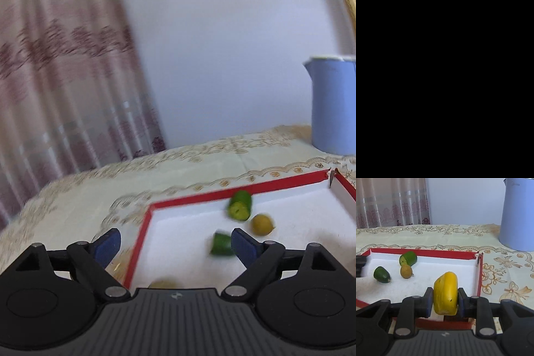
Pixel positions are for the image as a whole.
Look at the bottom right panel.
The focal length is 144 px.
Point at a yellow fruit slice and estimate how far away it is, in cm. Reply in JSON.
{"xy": [446, 293], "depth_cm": 12.0}
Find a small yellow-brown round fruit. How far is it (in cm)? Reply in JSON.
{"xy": [406, 271], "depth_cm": 29.2}
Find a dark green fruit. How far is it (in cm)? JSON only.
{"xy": [381, 275], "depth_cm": 28.1}
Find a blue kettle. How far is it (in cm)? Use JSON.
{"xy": [526, 213], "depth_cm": 35.3}
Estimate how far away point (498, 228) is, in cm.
58.0
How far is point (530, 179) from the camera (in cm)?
30.6
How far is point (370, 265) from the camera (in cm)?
36.2
